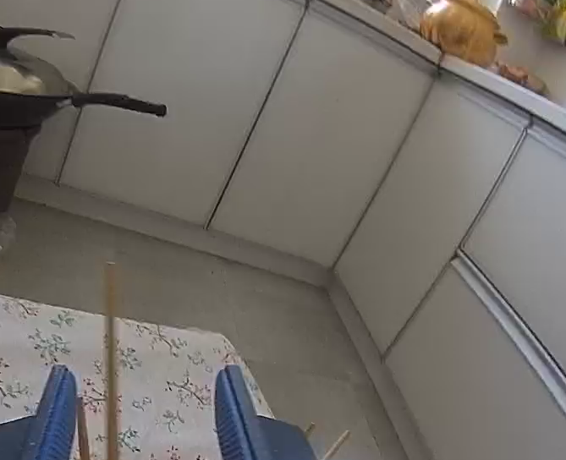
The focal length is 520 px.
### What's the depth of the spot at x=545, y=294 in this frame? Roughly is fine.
The camera is 88 centimetres from the spot at x=545, y=294.

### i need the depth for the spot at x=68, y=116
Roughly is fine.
That's 113 centimetres.

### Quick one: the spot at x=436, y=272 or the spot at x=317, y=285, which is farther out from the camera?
The spot at x=317, y=285, it's more distant.

